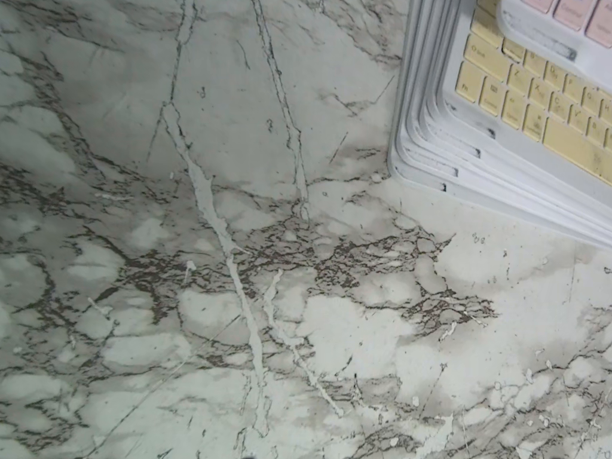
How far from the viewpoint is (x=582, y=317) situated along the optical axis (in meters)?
0.251

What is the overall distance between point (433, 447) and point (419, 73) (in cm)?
20.3

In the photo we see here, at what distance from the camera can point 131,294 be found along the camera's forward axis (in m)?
0.192

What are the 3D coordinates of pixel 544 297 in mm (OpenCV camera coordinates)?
(164, 44, 246)

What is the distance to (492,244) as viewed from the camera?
0.791 feet

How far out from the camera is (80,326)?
0.187 m

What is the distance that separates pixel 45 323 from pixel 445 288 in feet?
0.629

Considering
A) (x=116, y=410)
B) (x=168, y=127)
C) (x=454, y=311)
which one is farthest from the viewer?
(x=454, y=311)

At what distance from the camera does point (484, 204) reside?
241 mm

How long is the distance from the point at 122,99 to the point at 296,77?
0.081m

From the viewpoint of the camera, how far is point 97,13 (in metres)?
0.206

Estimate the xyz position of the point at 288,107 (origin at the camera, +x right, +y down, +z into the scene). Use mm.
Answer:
(-6, -60, 221)

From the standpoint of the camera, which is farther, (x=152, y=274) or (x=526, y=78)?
(x=526, y=78)

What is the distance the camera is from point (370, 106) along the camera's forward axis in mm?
233

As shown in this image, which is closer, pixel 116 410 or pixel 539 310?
pixel 116 410

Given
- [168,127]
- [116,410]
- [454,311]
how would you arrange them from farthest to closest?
[454,311]
[168,127]
[116,410]

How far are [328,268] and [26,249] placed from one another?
0.410 feet

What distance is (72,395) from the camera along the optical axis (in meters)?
0.183

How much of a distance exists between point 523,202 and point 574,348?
0.346 ft

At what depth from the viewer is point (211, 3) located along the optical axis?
219 mm

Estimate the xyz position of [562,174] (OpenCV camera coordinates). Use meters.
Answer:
(0.158, -0.032, 0.220)

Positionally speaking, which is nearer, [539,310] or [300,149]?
[300,149]

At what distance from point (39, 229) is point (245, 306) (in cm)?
8.6
